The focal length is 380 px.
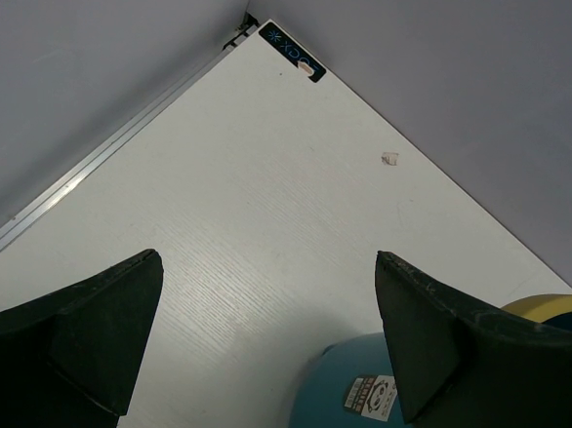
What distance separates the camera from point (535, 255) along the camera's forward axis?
607 millimetres

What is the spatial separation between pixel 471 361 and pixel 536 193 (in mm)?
554

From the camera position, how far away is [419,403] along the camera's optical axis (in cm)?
10.0

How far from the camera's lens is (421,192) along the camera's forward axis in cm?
56.7

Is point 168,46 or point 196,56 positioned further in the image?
point 196,56

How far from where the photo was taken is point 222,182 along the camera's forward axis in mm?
466

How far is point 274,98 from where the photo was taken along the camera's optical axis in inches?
20.78

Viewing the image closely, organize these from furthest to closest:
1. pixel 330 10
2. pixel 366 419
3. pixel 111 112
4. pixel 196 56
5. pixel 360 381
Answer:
pixel 196 56 → pixel 330 10 → pixel 111 112 → pixel 360 381 → pixel 366 419

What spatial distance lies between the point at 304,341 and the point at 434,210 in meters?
0.280

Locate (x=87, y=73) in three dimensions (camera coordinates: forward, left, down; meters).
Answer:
(0.363, 0.191, -0.135)

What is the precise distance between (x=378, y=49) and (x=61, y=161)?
1.368 feet

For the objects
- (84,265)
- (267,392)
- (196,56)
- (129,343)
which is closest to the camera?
(129,343)

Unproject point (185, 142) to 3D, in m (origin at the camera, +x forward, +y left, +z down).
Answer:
(0.465, 0.122, -0.087)

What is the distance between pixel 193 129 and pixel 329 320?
28.7 cm

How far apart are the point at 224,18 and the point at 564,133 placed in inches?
18.07

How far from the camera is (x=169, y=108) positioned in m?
0.471

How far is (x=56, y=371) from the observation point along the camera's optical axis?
80mm

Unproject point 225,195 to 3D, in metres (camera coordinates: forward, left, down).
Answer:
(0.463, 0.073, -0.022)

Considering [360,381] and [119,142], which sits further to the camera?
[119,142]

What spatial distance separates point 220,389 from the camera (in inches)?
15.63

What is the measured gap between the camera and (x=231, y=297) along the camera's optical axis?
43.0 cm

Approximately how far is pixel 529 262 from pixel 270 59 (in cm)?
50.3

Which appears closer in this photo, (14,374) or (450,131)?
(14,374)
